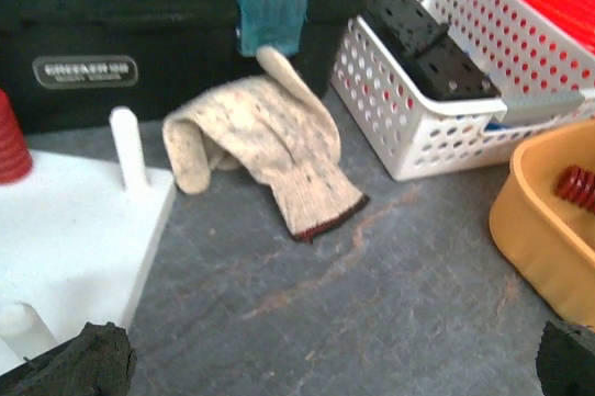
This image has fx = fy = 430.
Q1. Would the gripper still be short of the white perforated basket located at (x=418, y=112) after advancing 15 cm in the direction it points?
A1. yes

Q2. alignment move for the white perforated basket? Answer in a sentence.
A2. Aligning the claw with the white perforated basket in the gripper frame takes 5.2 cm right and 0.9 cm up.

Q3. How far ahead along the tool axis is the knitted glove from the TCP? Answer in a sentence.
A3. The axial distance from the jaws to the knitted glove is 21.7 cm.

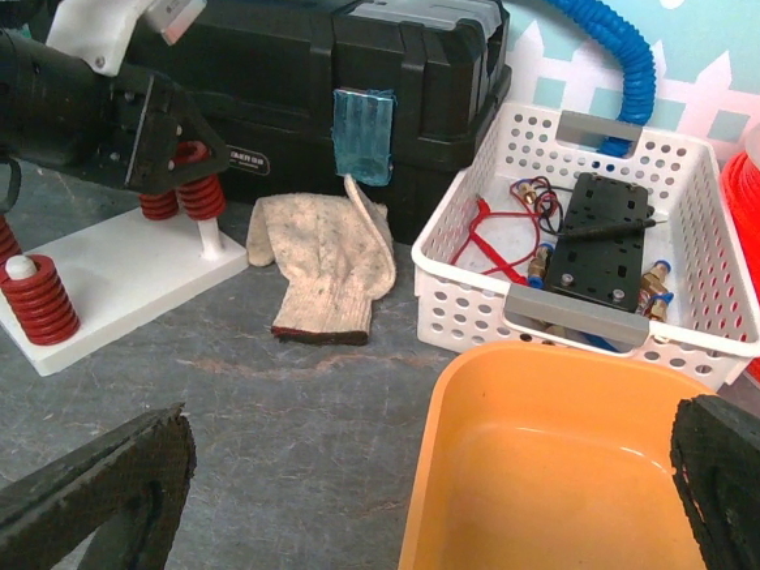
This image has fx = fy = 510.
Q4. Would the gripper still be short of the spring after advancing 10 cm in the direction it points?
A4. yes

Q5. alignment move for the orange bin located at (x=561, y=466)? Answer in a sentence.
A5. Aligning the claw with the orange bin in the gripper frame takes 8.2 cm right and 16.8 cm down.

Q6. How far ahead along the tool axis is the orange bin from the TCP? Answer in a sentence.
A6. The axial distance from the jaws to the orange bin is 13.6 cm.

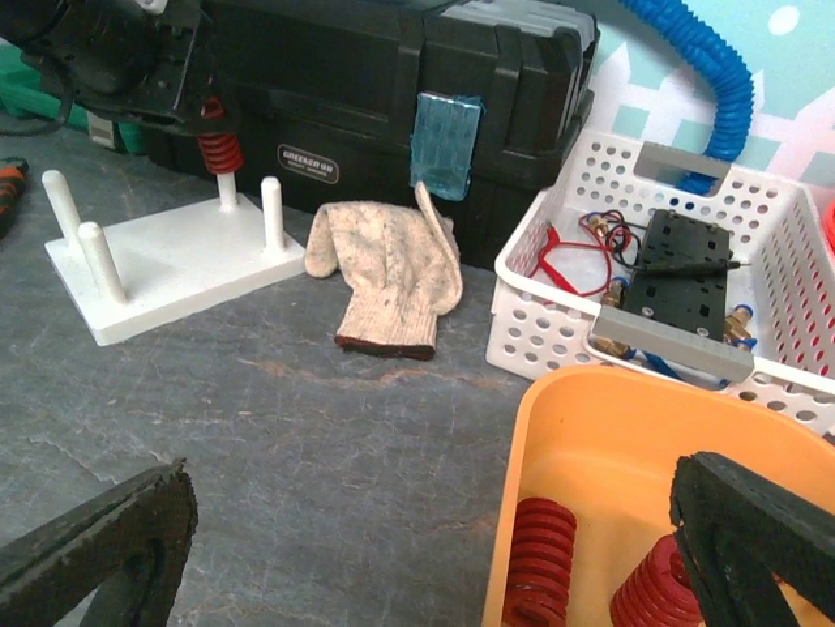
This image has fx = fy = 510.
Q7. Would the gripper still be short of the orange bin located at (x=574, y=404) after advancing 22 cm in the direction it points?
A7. no

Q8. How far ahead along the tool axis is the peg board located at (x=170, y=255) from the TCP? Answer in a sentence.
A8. The axial distance from the jaws to the peg board located at (x=170, y=255) is 28.0 cm.

